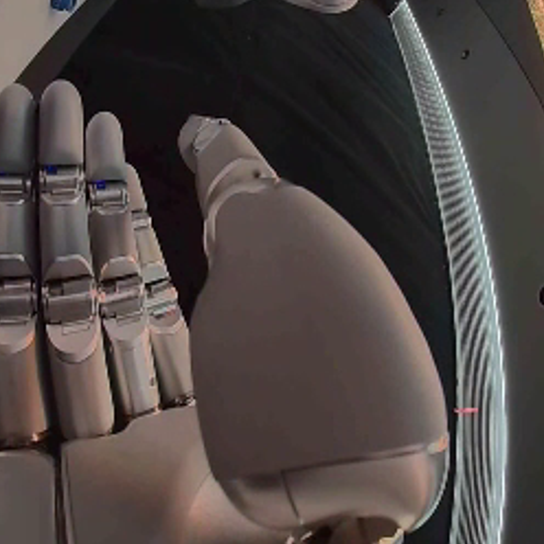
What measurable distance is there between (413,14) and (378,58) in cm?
106.3

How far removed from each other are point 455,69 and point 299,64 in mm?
1374

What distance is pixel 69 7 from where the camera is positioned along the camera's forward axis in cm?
18.0

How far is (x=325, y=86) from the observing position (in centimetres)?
129.1

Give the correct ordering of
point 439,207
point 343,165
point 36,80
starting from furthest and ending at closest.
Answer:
point 439,207
point 343,165
point 36,80

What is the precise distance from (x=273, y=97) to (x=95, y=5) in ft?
2.770

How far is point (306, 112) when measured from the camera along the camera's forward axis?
1135mm

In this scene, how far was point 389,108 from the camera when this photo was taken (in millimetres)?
1644

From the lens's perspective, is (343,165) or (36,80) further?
(343,165)

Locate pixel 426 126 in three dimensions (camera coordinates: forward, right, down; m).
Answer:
(1.828, 1.100, -0.764)

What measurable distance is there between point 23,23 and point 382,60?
2.306m

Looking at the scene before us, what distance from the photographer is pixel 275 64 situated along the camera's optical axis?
1.122 metres

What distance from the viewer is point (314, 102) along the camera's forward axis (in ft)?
3.921

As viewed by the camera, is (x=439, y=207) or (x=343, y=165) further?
(x=439, y=207)

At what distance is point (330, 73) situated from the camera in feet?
4.463

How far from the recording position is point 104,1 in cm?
29.4

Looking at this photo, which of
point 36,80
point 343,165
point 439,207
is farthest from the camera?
point 439,207

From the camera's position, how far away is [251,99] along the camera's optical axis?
3.194 ft

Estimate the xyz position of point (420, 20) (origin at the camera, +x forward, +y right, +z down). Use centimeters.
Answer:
(219.5, 146.7, -177.4)

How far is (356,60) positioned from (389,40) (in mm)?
1003

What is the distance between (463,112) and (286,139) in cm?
140.8

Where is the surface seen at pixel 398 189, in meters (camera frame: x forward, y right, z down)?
(1.386, 0.630, -0.308)
